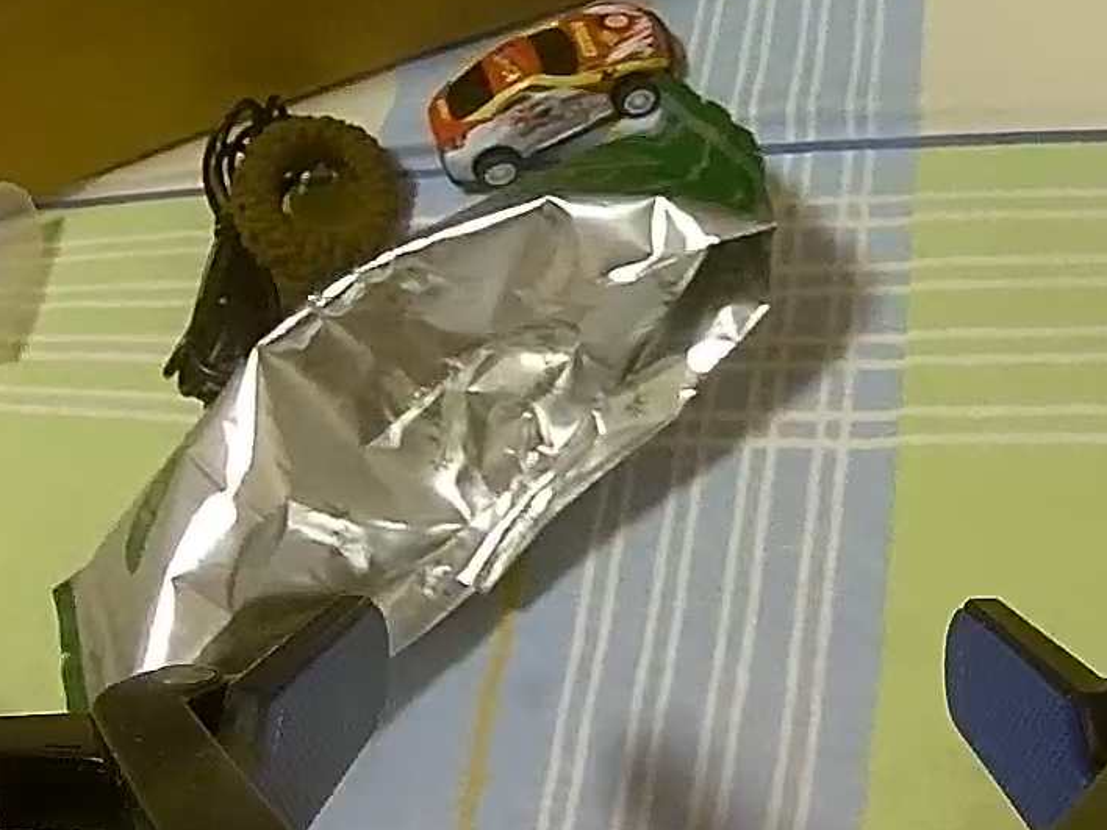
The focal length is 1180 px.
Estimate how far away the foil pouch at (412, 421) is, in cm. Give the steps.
Real span ≈ 6.3 cm
Edges: (311, 301), (521, 549)
Span in pixels = sqrt((521 - 311)^2 + (549 - 301)^2) = 325 px
Depth = focal length * real span / span in pixels = 1180 * 6.3 / 325 = 22.9 cm
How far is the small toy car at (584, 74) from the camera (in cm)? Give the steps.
Real span ≈ 6.4 cm
Edges: (437, 147), (670, 33)
Span in pixels = sqrt((670 - 437)^2 + (147 - 33)^2) = 259 px
Depth = focal length * real span / span in pixels = 1180 * 6.4 / 259 = 29.2 cm
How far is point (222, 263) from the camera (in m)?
0.279
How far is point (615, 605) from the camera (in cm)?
22.5
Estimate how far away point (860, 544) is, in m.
0.218
